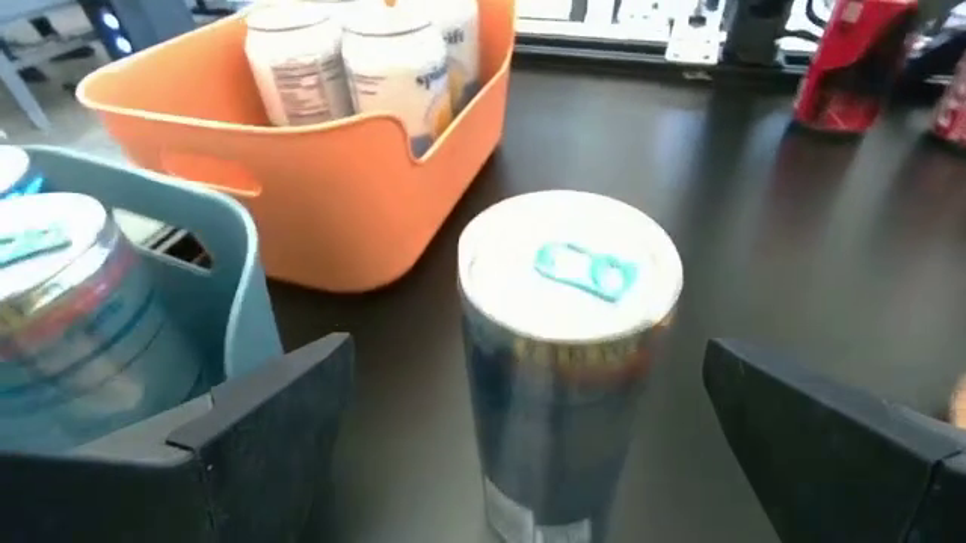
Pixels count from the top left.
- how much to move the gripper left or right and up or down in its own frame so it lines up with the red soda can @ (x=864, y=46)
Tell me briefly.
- You'd move 285 mm right and 96 mm up.
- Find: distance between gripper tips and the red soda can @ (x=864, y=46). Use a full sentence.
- The red soda can @ (x=864, y=46) sits 442 mm from the gripper's fingertips.
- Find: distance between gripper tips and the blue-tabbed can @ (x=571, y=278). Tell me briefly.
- The blue-tabbed can @ (x=571, y=278) sits 21 mm from the gripper's fingertips.
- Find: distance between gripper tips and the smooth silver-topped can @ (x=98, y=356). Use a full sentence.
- The smooth silver-topped can @ (x=98, y=356) sits 117 mm from the gripper's fingertips.
